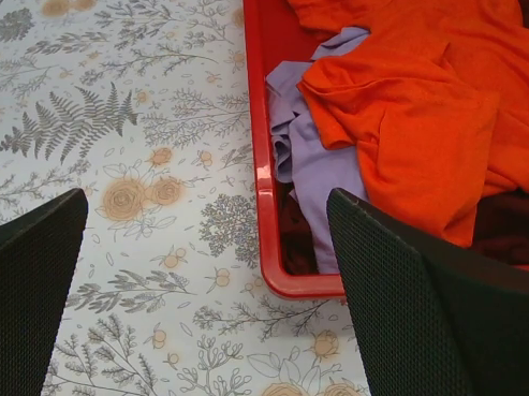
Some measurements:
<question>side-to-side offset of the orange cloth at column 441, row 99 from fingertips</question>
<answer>Right: 17.9 cm.</answer>
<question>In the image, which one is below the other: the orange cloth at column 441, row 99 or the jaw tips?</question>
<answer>The jaw tips.</answer>
